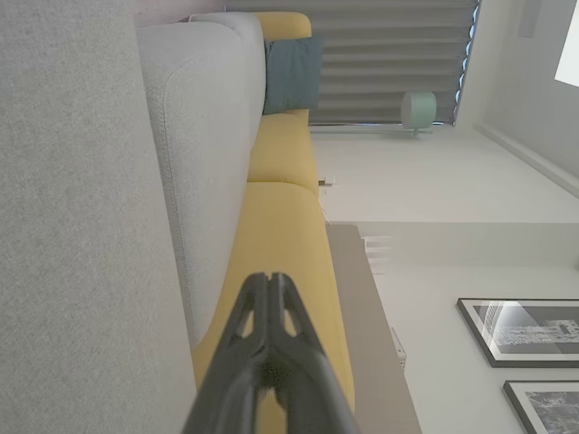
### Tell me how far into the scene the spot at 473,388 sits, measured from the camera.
Around 152 cm

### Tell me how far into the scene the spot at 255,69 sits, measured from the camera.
Around 183 cm

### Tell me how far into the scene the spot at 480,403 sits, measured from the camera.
Around 146 cm

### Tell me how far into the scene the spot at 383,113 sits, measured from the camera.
Around 386 cm

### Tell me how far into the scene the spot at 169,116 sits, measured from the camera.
Around 59 cm

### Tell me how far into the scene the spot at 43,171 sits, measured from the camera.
Around 20 cm

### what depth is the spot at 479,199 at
Around 244 cm

